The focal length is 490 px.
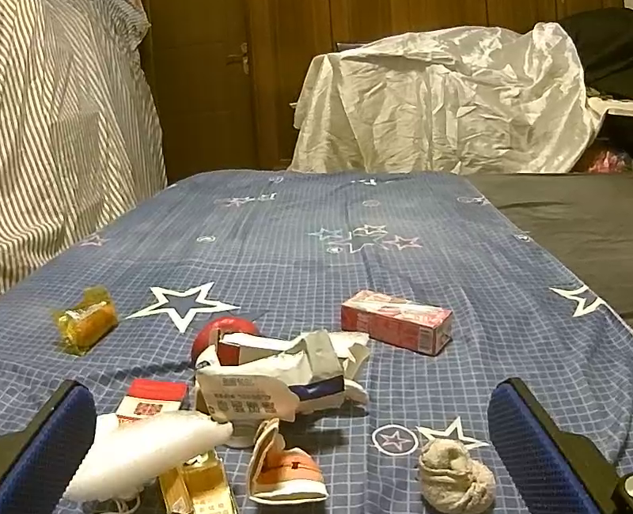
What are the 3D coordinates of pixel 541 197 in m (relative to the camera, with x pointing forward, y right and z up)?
(1.130, 0.570, 0.147)

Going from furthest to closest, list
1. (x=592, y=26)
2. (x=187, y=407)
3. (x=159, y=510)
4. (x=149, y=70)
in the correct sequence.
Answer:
(x=149, y=70), (x=592, y=26), (x=187, y=407), (x=159, y=510)

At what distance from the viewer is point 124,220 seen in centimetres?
101.2

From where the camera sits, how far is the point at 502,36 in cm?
175.1

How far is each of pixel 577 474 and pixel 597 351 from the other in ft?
1.59

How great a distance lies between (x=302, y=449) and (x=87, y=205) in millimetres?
1492

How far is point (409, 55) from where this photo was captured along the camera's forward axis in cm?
158.3

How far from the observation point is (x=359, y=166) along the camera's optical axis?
1.67 metres

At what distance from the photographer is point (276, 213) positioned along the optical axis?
1.04 meters

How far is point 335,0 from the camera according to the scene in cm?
196.6

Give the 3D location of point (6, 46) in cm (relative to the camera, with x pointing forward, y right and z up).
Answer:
(127.7, -103.4, 70.9)

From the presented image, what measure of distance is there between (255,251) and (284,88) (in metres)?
1.49

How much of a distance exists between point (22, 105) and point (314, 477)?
1553 mm

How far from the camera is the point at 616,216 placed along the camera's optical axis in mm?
947

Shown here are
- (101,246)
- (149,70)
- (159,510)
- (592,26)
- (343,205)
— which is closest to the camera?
(159,510)

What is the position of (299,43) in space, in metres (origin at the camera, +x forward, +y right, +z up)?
(2.044, -0.069, 0.960)

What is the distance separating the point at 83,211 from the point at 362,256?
117.8 cm

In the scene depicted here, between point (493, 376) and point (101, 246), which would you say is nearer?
point (493, 376)

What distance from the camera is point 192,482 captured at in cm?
30.9

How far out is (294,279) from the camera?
73.0 centimetres

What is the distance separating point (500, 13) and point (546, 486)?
2.30 metres
